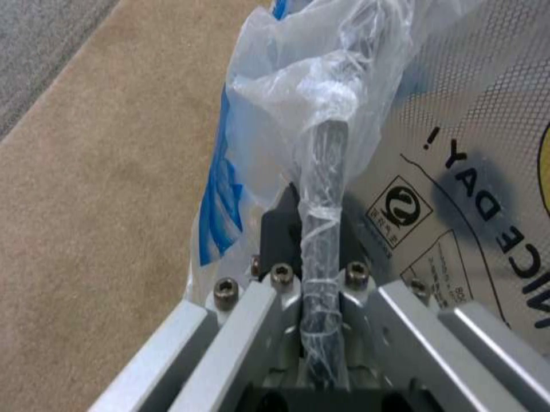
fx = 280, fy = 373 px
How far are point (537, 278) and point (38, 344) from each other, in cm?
About 52.1 cm, straight-line.
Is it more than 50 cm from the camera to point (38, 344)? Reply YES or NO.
NO
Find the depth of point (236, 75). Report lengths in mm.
135 mm or so.
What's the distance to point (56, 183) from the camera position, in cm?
Maybe 41.7 cm.
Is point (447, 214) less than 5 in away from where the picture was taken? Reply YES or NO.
NO
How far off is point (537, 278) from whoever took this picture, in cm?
That's 20.0 cm.
